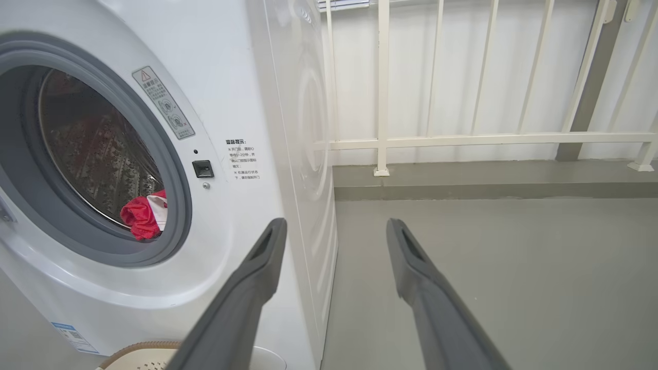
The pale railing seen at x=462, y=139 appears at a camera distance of 1.180 metres.
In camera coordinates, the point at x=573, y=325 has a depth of 0.581 metres.
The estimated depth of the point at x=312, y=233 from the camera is 0.466 metres.
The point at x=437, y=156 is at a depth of 1.365 metres.
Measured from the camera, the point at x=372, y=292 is 0.733 metres away.
